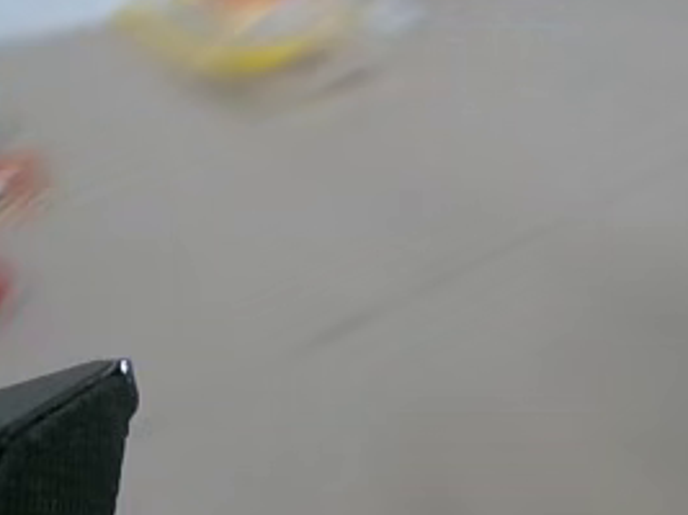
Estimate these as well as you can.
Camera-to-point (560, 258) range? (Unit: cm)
Point (560, 258) sits about 40.2 cm away.

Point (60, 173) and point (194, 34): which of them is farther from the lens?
Point (194, 34), it's more distant.

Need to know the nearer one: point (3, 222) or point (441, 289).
Closer: point (441, 289)

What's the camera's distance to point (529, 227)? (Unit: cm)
About 42.9 cm from the camera.

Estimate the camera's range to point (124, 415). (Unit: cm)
Somewhere near 10.2 cm.

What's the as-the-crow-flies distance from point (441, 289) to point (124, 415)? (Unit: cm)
The distance is about 29.0 cm.

